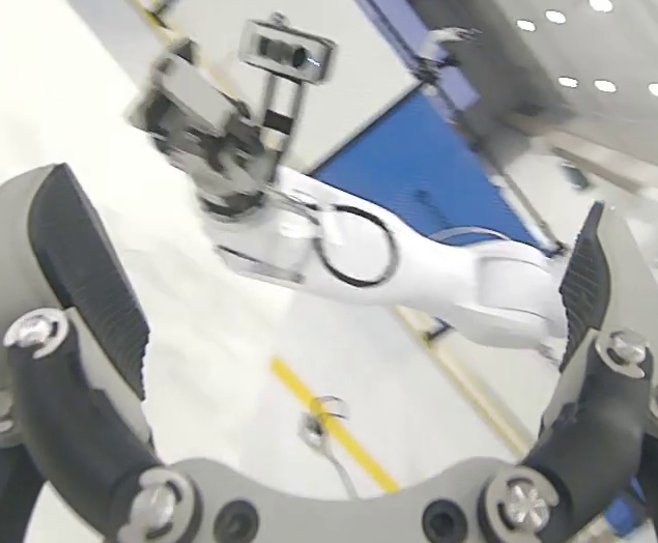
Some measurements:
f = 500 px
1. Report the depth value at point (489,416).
Point (489,416) has a depth from the camera of 145.1 inches.
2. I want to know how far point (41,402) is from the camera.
The camera sees point (41,402) at a depth of 3.0 inches.
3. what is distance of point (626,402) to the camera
Point (626,402) appears at a camera distance of 3.1 inches.
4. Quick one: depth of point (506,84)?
By my estimate, point (506,84) is 263.7 inches from the camera.
